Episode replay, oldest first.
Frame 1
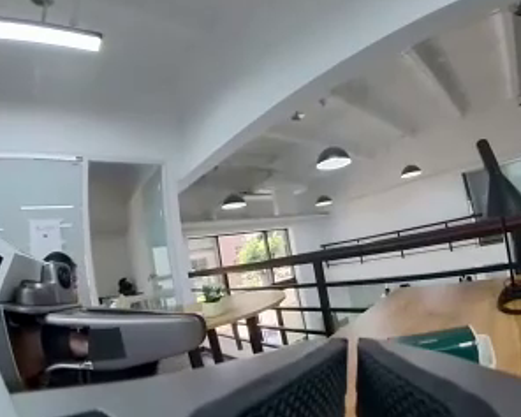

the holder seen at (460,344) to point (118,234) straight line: 6.41 m
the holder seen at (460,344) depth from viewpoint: 0.32 m
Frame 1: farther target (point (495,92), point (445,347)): point (495,92)
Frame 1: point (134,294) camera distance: 5.43 m
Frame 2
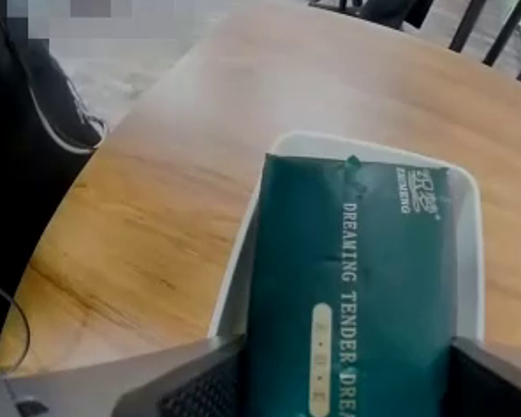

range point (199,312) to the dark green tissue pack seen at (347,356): 0.14 m
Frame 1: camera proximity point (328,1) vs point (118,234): point (328,1)
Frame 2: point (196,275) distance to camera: 0.20 m
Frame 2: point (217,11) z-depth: 1.62 m
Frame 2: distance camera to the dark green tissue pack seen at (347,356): 0.07 m
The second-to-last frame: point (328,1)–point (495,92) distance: 4.94 m
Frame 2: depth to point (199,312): 0.19 m
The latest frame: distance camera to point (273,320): 0.08 m
